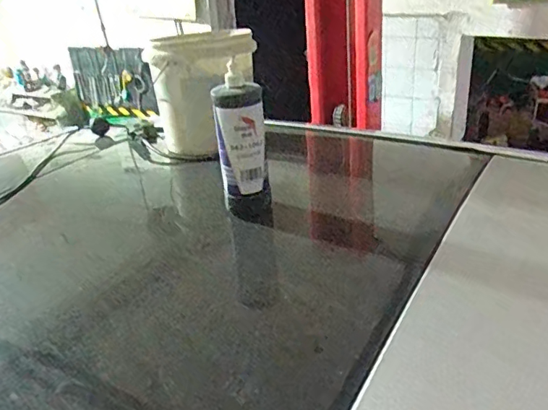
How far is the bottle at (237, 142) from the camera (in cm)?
86.9
